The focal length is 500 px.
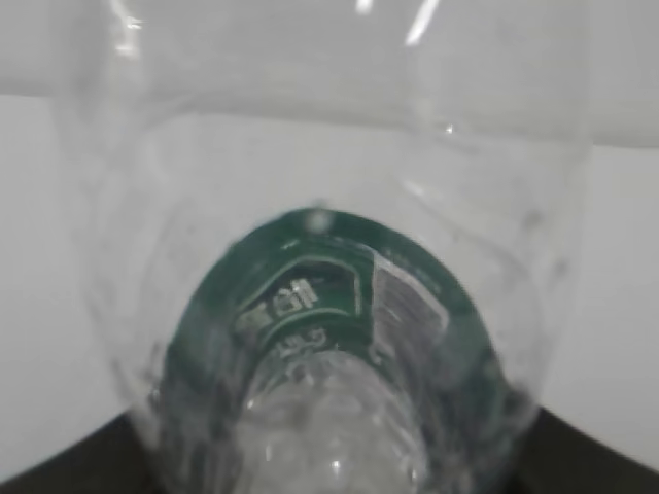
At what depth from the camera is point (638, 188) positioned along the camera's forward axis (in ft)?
0.888

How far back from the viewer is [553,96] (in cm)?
34.1

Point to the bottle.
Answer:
(330, 310)

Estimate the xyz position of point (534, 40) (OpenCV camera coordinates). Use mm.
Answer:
(130, -120, 327)

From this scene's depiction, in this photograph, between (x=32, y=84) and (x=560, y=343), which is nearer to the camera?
(x=560, y=343)

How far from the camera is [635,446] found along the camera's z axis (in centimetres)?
15.7

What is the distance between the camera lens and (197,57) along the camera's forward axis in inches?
13.93

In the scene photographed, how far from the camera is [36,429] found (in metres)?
0.163

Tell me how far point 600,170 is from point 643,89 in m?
0.095

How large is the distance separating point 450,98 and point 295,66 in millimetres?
110

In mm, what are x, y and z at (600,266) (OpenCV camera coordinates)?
(117, 17, 223)

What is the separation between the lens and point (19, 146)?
313 mm

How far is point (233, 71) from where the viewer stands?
35.5cm

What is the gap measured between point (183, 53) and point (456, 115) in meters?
0.194

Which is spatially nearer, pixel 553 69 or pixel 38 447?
pixel 38 447

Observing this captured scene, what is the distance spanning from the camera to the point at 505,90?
0.342 metres

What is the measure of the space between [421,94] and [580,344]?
0.213 metres

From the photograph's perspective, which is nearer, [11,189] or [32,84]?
[11,189]
